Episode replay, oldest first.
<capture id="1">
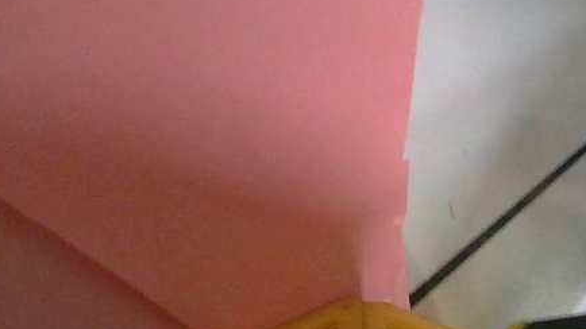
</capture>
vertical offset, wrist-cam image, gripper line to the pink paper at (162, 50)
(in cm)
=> up: 5.3
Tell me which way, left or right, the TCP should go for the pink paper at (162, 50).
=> left
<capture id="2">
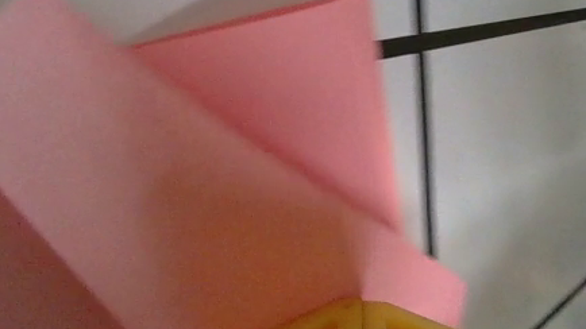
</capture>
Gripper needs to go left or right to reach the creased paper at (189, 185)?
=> left
